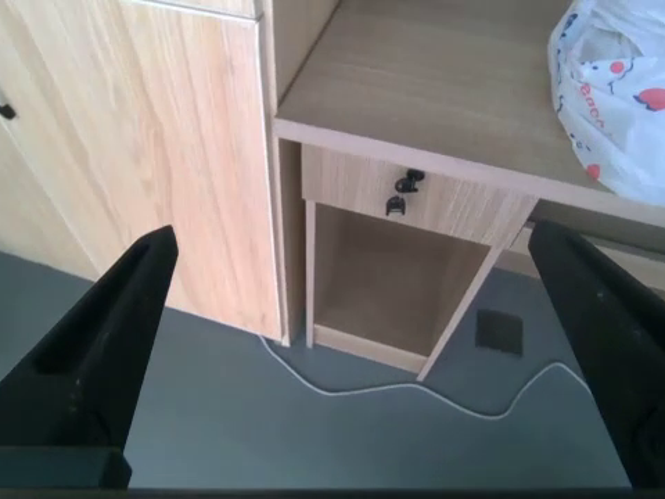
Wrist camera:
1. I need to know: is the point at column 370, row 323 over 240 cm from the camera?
no
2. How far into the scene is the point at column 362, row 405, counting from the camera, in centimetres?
Depth: 100.8 cm.
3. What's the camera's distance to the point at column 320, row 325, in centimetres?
It's about 98.4 cm away.
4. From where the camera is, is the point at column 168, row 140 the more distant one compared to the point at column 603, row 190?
yes
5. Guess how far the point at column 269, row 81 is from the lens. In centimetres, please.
The camera is 51.1 cm from the point at column 269, row 81.
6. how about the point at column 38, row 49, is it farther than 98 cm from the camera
no
